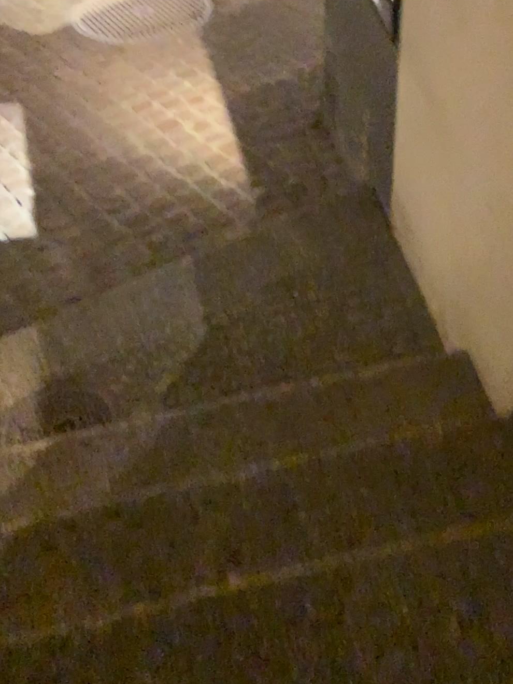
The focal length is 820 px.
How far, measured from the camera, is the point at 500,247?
170cm

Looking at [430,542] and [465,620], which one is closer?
[465,620]

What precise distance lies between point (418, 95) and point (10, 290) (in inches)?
58.2

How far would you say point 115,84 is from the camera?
3.78 m

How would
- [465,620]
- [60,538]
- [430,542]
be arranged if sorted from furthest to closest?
[60,538]
[430,542]
[465,620]

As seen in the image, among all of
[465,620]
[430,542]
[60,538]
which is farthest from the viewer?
[60,538]

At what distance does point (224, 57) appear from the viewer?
12.9ft

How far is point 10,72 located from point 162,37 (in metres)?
0.77

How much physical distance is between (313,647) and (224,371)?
117 centimetres

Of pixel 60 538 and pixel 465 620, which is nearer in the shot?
pixel 465 620

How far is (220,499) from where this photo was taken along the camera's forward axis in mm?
1671

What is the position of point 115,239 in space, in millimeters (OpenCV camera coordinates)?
(-497, -363, 2918)

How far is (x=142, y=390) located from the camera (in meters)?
2.25

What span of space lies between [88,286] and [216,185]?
71 centimetres

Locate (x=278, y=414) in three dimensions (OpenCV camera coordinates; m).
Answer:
(0.06, 0.18, 2.08)

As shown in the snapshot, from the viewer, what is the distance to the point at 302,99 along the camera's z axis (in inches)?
142

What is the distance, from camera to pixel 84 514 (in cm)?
166

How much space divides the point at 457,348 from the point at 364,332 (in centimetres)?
28

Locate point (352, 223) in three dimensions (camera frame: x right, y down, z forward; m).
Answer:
(0.32, -0.40, 2.74)

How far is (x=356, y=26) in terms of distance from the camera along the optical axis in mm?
2720

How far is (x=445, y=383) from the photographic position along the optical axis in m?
1.97

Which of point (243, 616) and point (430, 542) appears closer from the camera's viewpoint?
point (243, 616)

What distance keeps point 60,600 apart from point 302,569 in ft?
1.42
